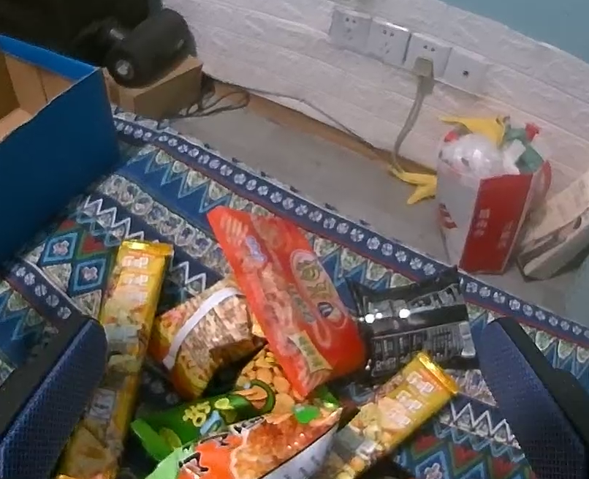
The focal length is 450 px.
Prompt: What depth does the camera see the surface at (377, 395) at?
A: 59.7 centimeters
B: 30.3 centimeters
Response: B

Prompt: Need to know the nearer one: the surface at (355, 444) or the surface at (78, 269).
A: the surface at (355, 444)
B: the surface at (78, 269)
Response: A

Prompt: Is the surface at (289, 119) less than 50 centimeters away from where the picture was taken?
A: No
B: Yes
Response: A

